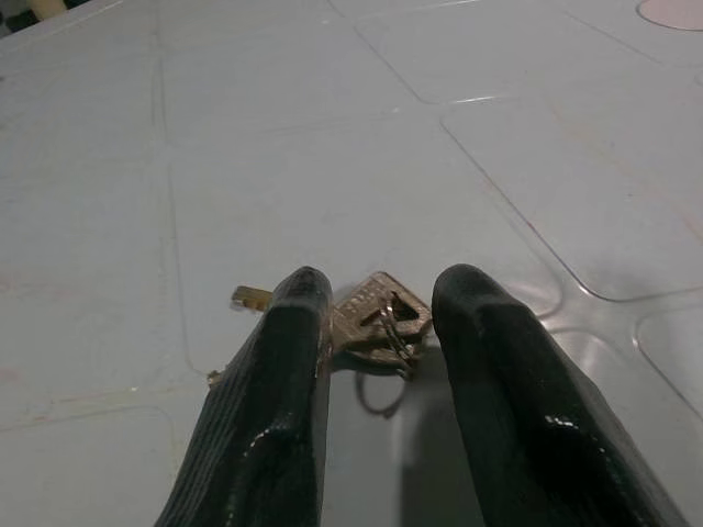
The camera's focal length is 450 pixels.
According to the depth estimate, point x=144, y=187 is 17.7 cm from the camera.
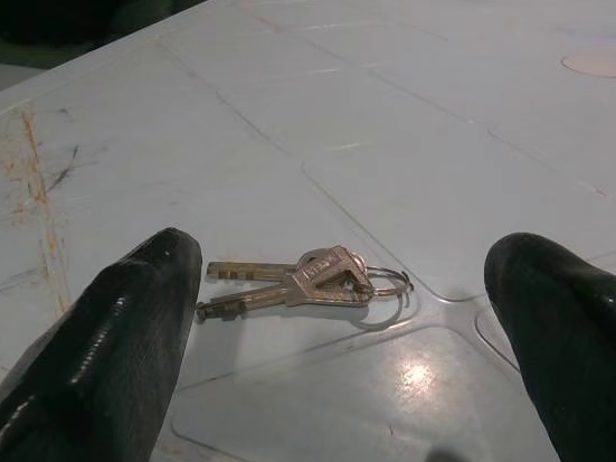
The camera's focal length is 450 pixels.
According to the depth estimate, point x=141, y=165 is 22.7 cm from the camera.
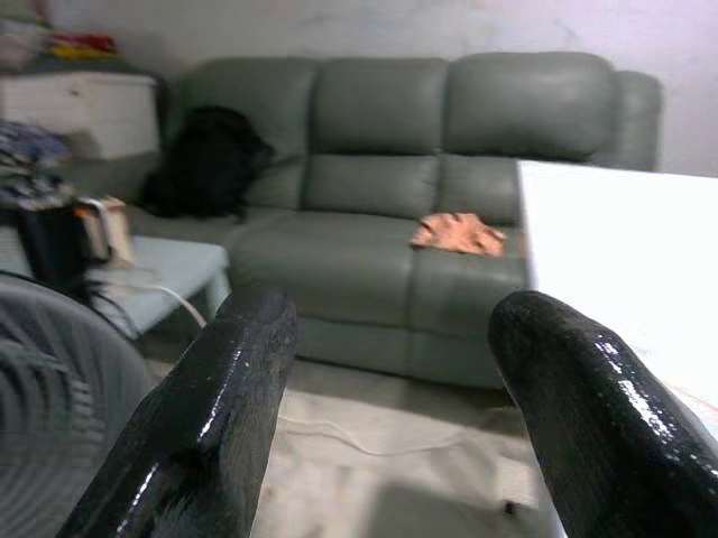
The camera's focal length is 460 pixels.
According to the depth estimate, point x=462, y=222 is 128.0 cm from the camera.
